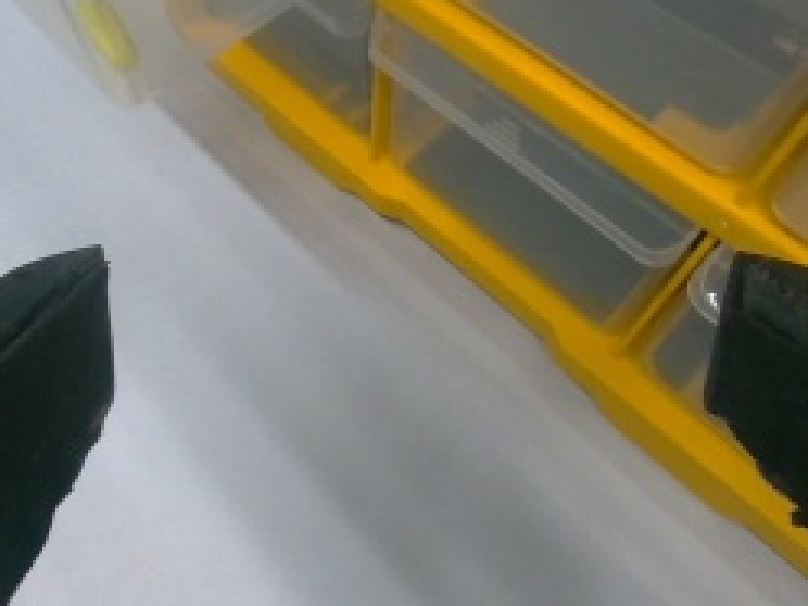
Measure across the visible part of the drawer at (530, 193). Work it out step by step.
Real size ≈ 10.9 cm
Edge pixels: (396, 102), (657, 280)
Apparent size = sqrt((657 - 396)^2 + (280 - 102)^2) = 316 px
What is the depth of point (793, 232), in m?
0.165
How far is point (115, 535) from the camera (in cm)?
24.6
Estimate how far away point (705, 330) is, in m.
0.204
